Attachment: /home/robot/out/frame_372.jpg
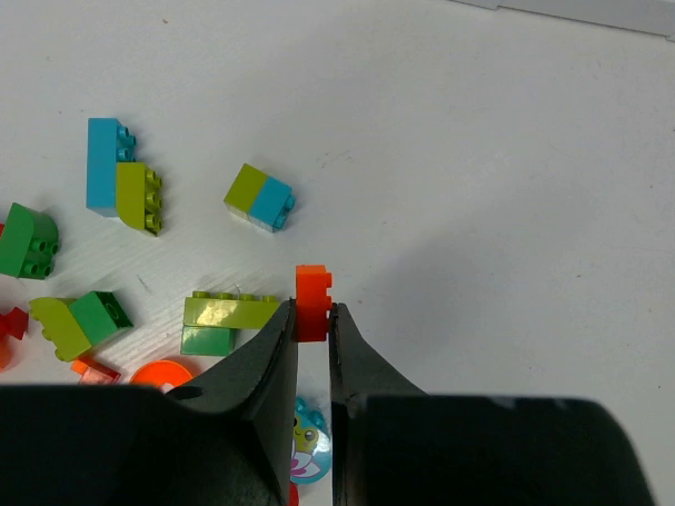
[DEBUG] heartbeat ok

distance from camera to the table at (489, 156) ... 362 millimeters
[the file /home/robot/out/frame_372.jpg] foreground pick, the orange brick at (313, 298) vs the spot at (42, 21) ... The orange brick at (313, 298)
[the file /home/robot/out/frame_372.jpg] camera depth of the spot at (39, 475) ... 29 millimeters
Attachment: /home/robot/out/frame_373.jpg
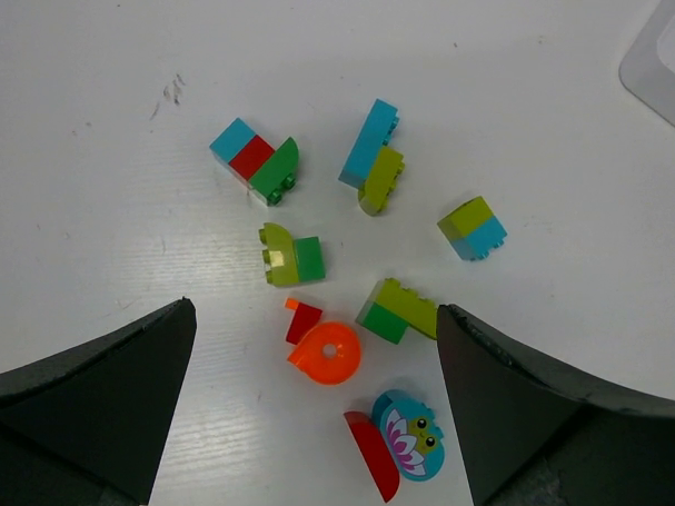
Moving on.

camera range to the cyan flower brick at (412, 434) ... 320 millimeters
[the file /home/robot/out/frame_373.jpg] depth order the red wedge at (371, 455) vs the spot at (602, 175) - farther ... The spot at (602, 175)
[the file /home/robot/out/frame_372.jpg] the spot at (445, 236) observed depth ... 349 millimeters
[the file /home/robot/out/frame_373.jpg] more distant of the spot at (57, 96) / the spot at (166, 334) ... The spot at (57, 96)
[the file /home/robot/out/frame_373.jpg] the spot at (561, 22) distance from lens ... 401 millimeters
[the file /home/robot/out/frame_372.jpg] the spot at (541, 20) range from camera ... 382 millimeters
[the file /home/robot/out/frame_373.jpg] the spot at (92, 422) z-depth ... 86 millimeters
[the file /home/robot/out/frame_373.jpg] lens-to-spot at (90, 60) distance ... 346 millimeters
